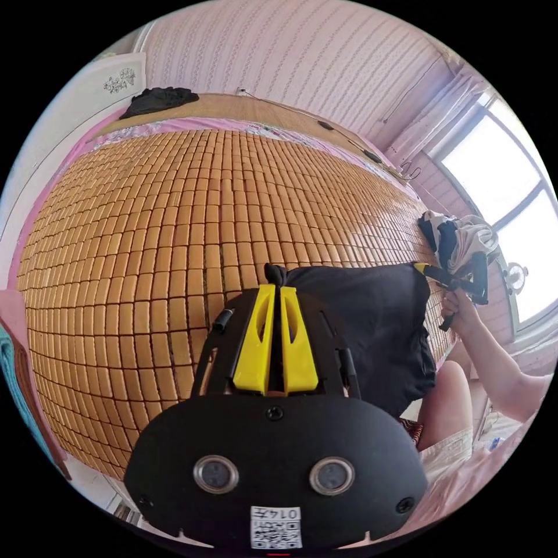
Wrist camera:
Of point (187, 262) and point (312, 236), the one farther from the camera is point (312, 236).
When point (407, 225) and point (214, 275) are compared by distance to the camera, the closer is point (214, 275).
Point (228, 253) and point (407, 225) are 68.8 centimeters apart.
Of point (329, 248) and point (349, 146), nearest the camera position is point (329, 248).
